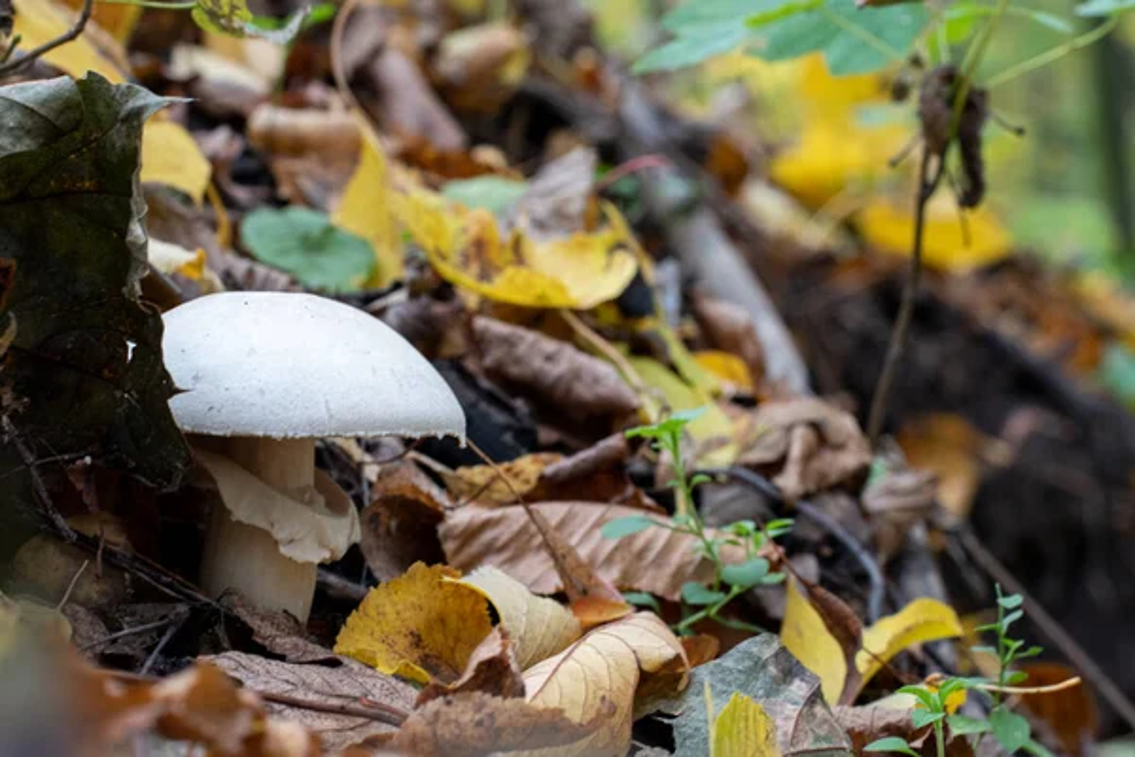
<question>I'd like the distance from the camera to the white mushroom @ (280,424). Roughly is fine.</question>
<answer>about 40 cm</answer>
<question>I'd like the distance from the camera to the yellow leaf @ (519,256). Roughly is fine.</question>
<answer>about 66 cm</answer>
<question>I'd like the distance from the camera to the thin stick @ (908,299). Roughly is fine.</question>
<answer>about 67 cm</answer>
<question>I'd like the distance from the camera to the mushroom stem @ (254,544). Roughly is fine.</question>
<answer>about 45 cm</answer>
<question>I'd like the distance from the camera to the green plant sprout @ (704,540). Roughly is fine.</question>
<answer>about 49 cm</answer>
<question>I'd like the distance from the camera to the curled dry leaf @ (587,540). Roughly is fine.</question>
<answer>about 53 cm</answer>
